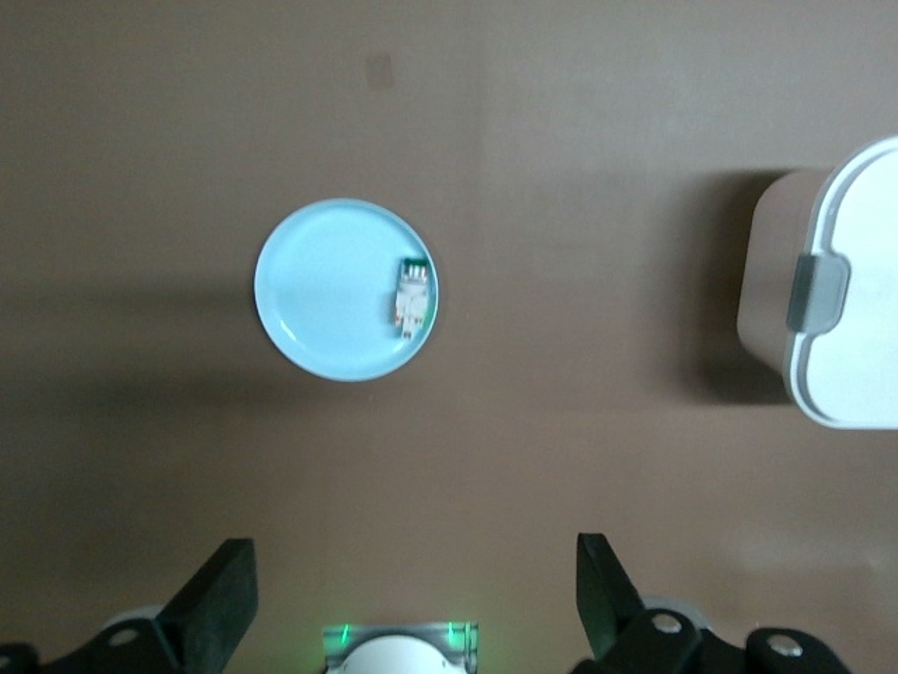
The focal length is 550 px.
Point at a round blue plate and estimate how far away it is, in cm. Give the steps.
Location: (323, 304)
Edges: (253, 290), (439, 290)
Span in pixels = 439 - 253 = 186 px
Real span ~ 18.9 cm
Depth = focal length * real span / span in pixels = 550 * 18.9 / 186 = 55.9 cm
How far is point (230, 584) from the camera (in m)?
0.134
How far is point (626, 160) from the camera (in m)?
0.542
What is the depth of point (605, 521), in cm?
65.5
